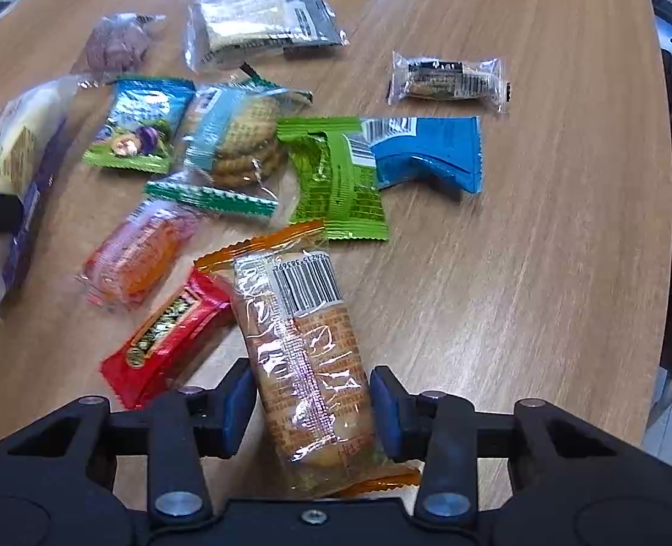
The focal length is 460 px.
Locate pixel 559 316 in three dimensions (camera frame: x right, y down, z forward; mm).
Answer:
(107, 21, 200)

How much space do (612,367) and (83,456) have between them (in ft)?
0.72

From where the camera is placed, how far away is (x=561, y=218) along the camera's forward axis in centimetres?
21.8

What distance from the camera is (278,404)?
4.95 inches

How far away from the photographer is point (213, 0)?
0.810 feet

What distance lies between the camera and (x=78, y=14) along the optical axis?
0.28 meters

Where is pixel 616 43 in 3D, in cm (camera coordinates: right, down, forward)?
(22.2, -17.7, 27.4)

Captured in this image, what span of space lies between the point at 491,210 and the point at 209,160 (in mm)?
138

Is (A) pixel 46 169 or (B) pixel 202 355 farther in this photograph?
(A) pixel 46 169

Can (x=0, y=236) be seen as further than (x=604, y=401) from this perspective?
No

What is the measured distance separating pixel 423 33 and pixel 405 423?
25.5 centimetres

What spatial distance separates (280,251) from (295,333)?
0.087 feet

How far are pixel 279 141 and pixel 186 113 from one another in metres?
0.05

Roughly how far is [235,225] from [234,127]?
0.155 feet

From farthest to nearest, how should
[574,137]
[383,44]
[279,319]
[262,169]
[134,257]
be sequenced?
[383,44], [574,137], [262,169], [134,257], [279,319]

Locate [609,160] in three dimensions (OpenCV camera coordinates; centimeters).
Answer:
(16.5, -6.6, 23.3)

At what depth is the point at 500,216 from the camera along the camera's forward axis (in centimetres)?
21.7

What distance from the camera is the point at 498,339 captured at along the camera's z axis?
19.6 centimetres

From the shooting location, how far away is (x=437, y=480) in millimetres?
65

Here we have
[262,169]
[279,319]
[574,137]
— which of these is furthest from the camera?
[574,137]

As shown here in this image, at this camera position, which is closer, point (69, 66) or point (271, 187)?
point (271, 187)

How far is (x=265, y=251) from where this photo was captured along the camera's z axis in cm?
14.2

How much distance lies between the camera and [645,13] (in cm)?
29.6
